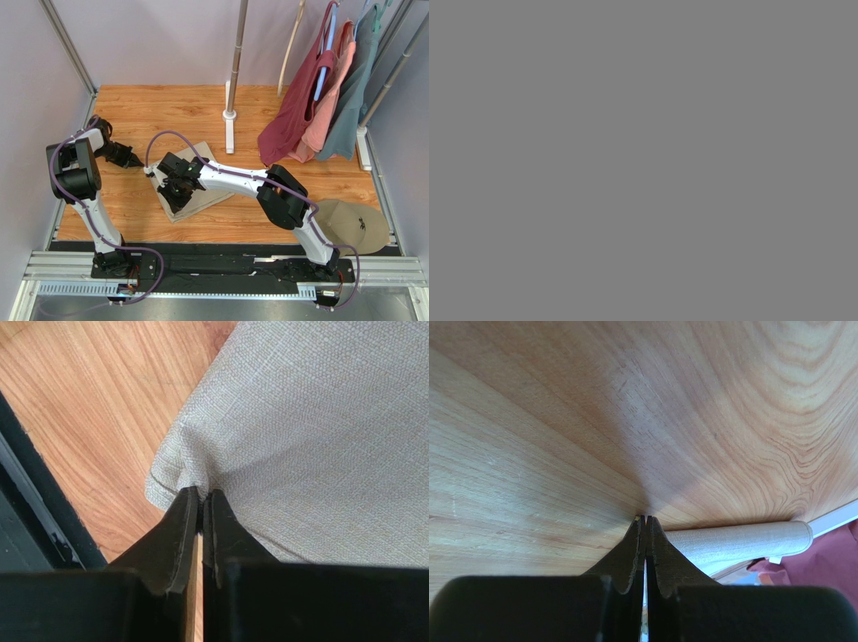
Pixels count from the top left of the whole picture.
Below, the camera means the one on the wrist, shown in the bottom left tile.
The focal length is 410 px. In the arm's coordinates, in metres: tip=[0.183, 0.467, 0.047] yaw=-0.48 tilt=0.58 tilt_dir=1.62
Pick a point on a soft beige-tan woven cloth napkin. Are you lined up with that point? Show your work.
Soft beige-tan woven cloth napkin: at (416, 413)
Spot straight below the gripper: (219, 464)
Offset right in the image: about 0.071 m
Offset up in the image: about 0.031 m
Image right, in the arm's axes = (cos(yaw), sin(yaw)) = (cos(-0.48), sin(-0.48)) = (0.887, -0.462)
Image up, in the arm's axes = (-sin(yaw), cos(yaw)) = (0.462, 0.887)
Move = offset right * image right + offset up * image up = 0.071 * (0.887, -0.462) + 0.031 * (0.462, 0.887) = (0.077, -0.005) m
New position = tip + move = (0.183, 0.467) + (0.077, -0.005) = (0.260, 0.462) m
Distance to move = sqrt(0.077^2 + (-0.005)^2) = 0.077 m
Lined up (within 0.02 m)? 0.077 >= 0.02, so no
